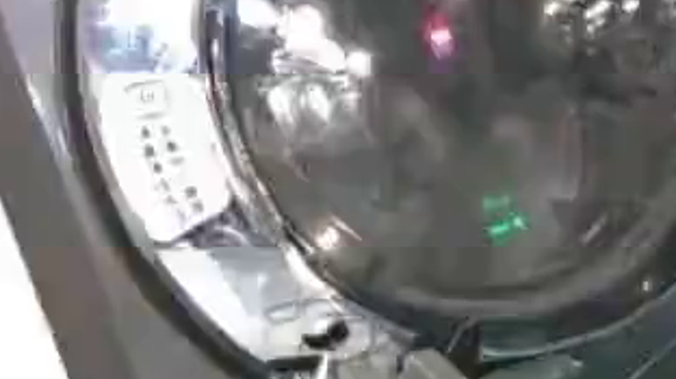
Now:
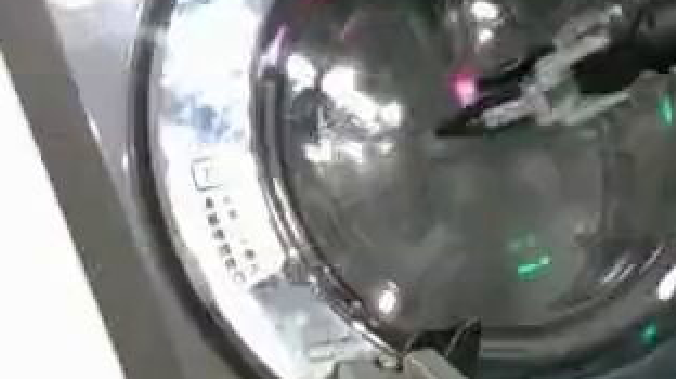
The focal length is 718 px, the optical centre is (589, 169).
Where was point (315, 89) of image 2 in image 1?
[270, 20]
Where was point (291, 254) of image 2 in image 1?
[238, 195]
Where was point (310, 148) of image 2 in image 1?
[264, 82]
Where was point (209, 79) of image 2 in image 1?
out of view
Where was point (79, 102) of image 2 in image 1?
out of view
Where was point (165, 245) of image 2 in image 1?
[94, 180]
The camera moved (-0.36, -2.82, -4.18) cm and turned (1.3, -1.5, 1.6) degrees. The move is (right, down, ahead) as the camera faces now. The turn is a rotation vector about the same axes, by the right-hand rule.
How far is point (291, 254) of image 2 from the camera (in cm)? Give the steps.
Same point in image 1: (238, 195)
Lens distortion: small
With the camera's turn undone = (238, 195) rotated by (-1.3, 1.5, -1.6) degrees = (262, 220)
Parallax in y = 220 − 254 = -34 px
Pixels from centre = 220 − 169 = 51 px
Depth = (focal length × move down − pixels from centre × move ahead) / parallax = (718 × (-2.82) − 51 × (-4.18)) / (-34) = (-2024.76 − (-213.18)) / (-34) = -1811.58 / (-34) = 53.3 cm
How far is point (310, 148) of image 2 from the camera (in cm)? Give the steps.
Same point in image 1: (264, 82)
Lens distortion: small
With the camera's turn undone = (264, 82) rotated by (-1.3, 1.5, -1.6) degrees = (285, 108)
Parallax in y = 108 − 148 = -40 px
Pixels from centre = 108 − 169 = -61 px
Depth = (focal length × move down − pixels from centre × move ahead) / parallax = (718 × (-2.82) − (-61) × (-4.18)) / (-40) = (-2024.76 − 254.98) / (-40) = -2279.74 / (-40) = 57.0 cm
